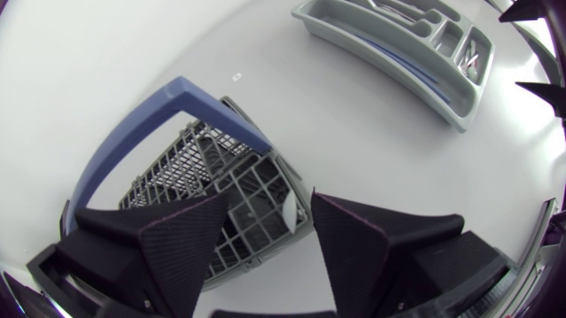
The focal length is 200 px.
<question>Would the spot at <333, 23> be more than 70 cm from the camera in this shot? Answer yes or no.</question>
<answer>No</answer>
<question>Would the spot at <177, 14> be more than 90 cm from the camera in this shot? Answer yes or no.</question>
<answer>No</answer>
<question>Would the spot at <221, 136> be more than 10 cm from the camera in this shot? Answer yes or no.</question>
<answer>Yes</answer>
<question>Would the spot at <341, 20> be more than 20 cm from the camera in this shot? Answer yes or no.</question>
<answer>Yes</answer>
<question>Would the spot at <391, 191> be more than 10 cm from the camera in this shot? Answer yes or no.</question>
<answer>Yes</answer>
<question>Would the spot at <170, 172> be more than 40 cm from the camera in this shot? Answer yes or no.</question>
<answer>No</answer>
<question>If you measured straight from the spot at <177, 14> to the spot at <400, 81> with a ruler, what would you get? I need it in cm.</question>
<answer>56.4 cm</answer>
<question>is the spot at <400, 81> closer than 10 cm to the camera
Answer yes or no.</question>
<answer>No</answer>
